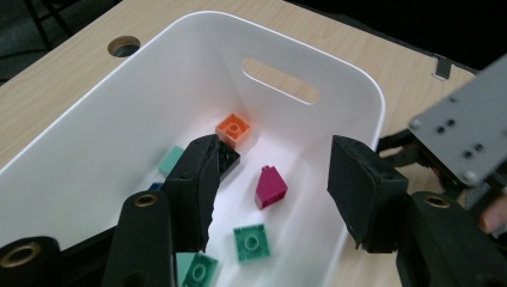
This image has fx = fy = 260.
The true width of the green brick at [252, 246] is 3.0 centimetres.
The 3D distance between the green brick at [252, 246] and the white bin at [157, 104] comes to 16.4 centimetres.
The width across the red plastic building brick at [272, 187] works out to 3.0 centimetres.
